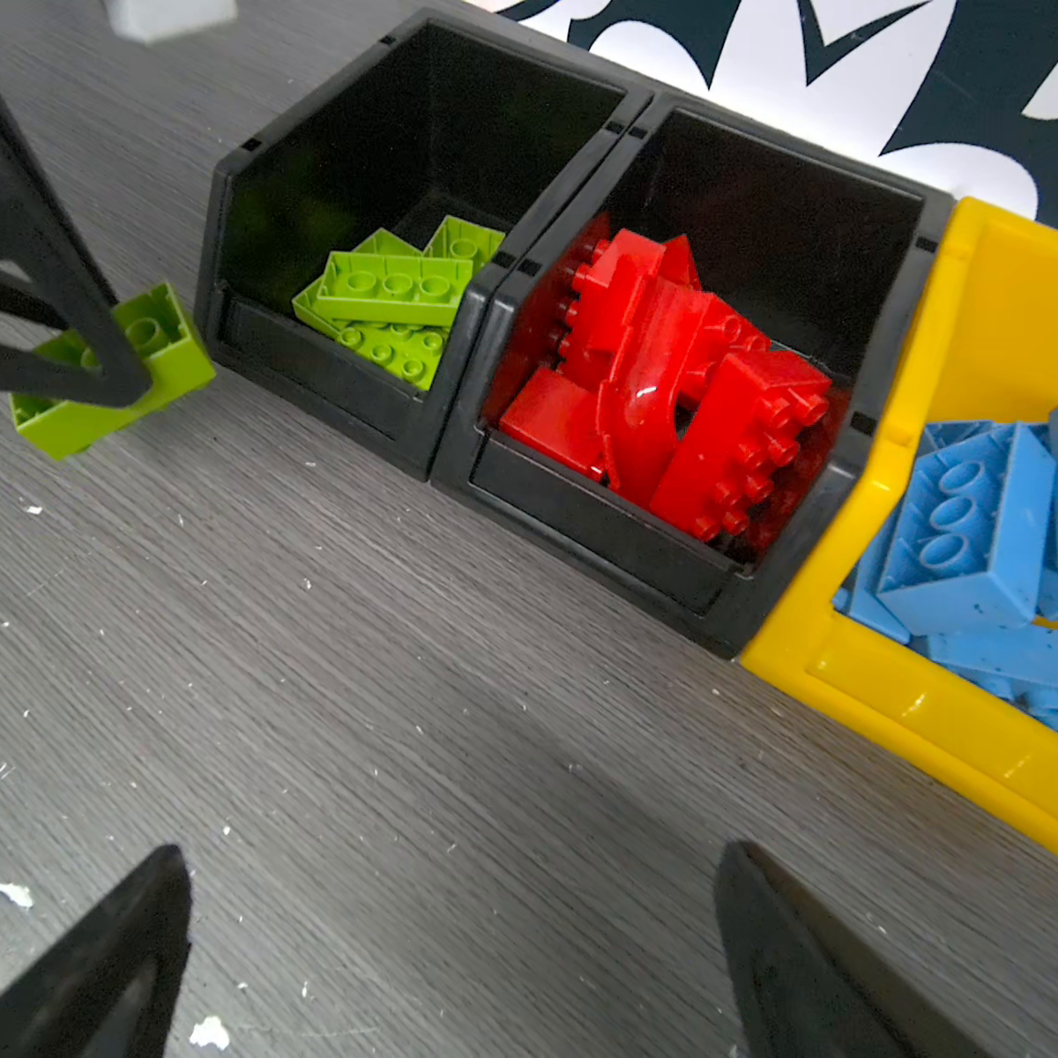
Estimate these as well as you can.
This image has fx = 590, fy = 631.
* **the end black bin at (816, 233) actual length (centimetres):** 18.2
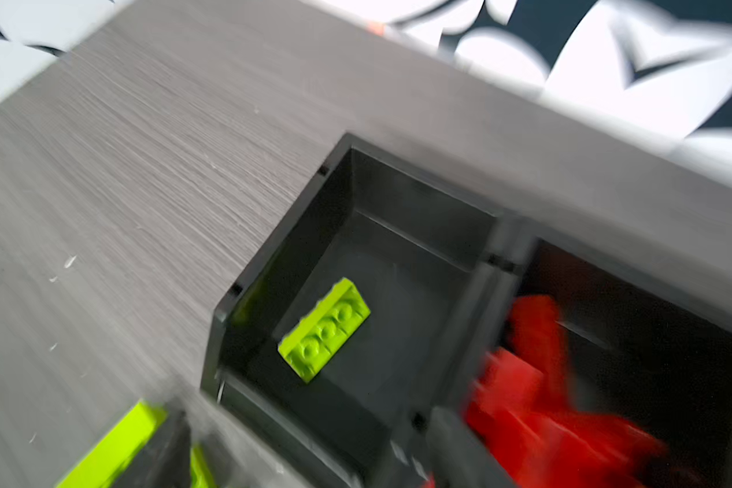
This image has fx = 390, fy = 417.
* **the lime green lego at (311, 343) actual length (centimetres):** 6.7
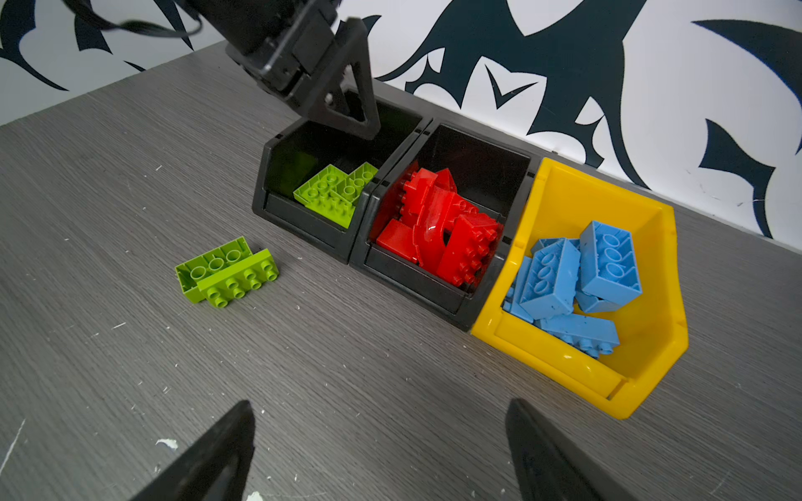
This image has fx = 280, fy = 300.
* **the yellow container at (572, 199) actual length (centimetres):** 17.8
